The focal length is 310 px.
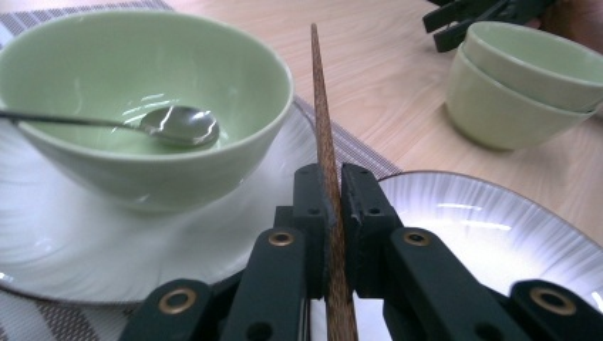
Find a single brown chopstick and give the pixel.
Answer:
(323, 120)

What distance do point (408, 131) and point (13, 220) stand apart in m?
0.280

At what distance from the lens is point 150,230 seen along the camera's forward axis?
0.544 feet

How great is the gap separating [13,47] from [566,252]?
0.961 feet

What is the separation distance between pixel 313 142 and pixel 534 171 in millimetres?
230

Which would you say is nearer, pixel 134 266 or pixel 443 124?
pixel 134 266

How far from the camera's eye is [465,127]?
11.23 inches

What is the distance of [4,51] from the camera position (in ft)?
0.406

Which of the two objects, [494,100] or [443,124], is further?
[443,124]

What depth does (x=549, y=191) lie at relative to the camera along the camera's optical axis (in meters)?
0.271

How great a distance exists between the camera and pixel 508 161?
0.288m

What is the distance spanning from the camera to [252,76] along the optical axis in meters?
0.187

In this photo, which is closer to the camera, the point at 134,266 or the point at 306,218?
the point at 306,218

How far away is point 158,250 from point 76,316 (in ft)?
0.137

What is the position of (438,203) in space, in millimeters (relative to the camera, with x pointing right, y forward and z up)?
(84, 189, -21)

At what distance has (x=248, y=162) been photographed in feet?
0.472

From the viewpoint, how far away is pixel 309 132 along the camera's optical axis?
202 mm

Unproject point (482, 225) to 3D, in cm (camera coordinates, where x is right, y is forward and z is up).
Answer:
(11.2, 19.0, -3.4)
